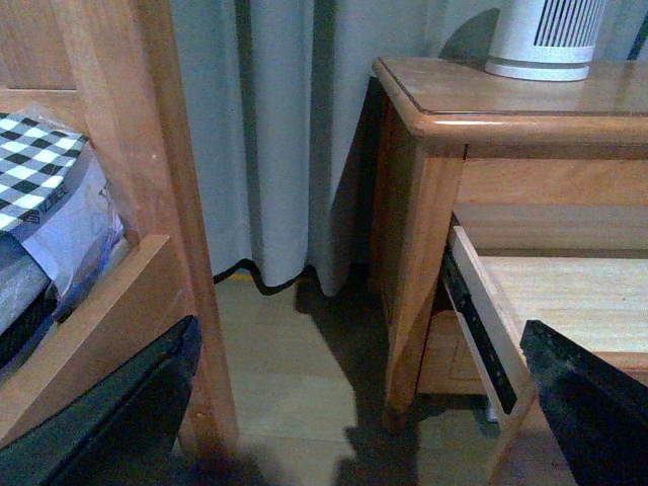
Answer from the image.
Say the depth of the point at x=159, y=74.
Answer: 12.1 inches
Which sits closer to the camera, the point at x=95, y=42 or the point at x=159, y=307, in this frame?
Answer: the point at x=95, y=42
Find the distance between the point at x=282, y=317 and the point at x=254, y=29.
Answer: 21.4 inches
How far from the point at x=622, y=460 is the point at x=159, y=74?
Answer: 13.4 inches
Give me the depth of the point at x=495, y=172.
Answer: 14.8 inches
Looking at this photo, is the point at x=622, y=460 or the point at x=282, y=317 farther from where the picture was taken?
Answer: the point at x=282, y=317
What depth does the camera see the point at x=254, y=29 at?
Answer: 24.7 inches
